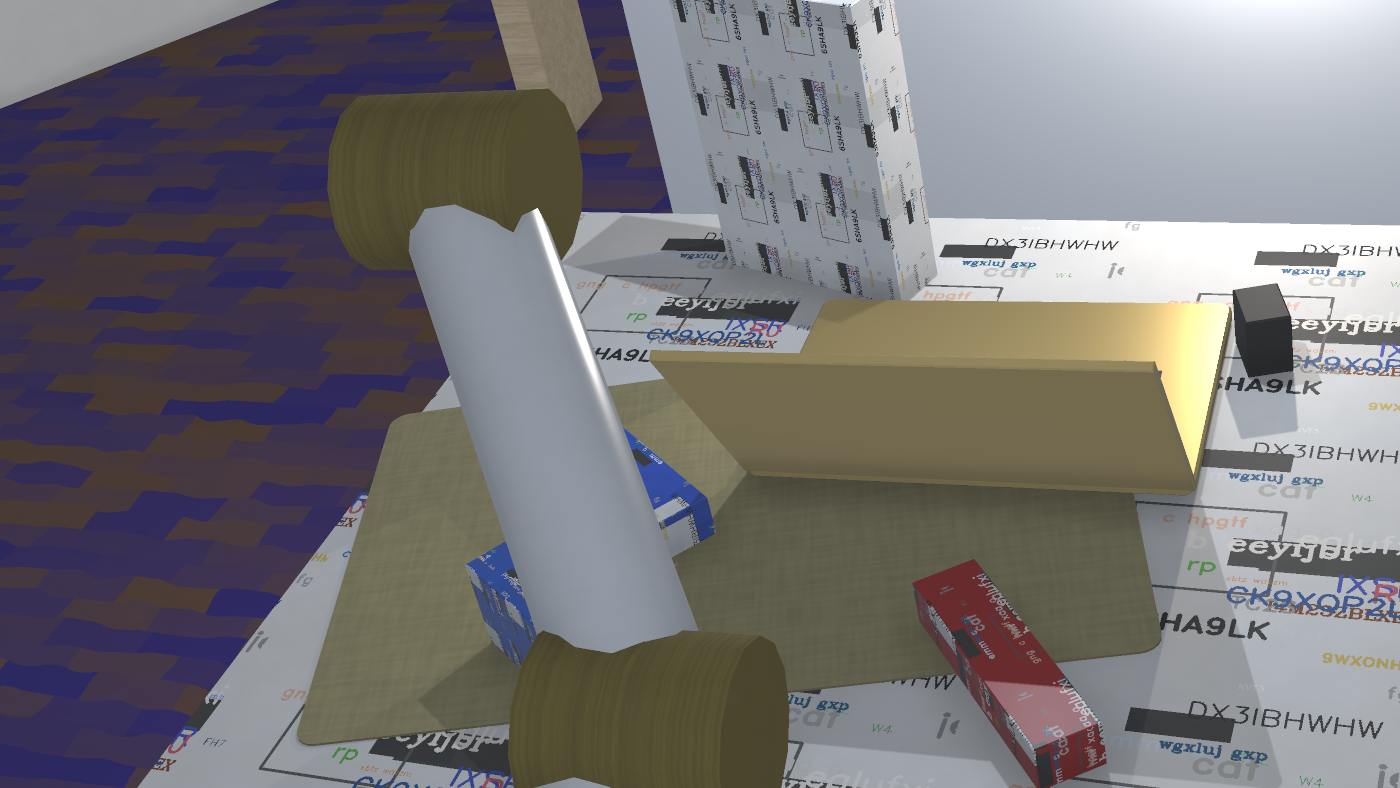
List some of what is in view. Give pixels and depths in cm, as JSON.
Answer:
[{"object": "box", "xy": [1010, 675], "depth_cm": 129.8}, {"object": "laptop", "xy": [973, 397], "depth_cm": 136.4}]

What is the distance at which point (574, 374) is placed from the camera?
0.847m

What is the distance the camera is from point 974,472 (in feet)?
4.924

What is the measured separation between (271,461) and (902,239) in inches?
55.31

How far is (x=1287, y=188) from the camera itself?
6.454 ft

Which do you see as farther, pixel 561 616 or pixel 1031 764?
pixel 1031 764

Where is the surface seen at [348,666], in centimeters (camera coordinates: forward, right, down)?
(149.9, -26.2, 20.3)

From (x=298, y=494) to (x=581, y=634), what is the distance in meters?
2.054

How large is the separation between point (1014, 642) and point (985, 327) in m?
0.414

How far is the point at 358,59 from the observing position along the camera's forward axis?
3.990m

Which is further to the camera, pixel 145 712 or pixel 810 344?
pixel 145 712

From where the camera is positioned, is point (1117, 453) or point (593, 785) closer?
point (593, 785)

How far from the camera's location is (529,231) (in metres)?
0.880

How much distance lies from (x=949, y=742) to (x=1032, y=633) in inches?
4.41

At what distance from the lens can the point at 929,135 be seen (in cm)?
207.7

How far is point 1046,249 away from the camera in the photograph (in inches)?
70.01

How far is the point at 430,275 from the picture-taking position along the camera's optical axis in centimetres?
87.9

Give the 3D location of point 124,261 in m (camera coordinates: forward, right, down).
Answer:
(3.474, -0.995, -0.229)
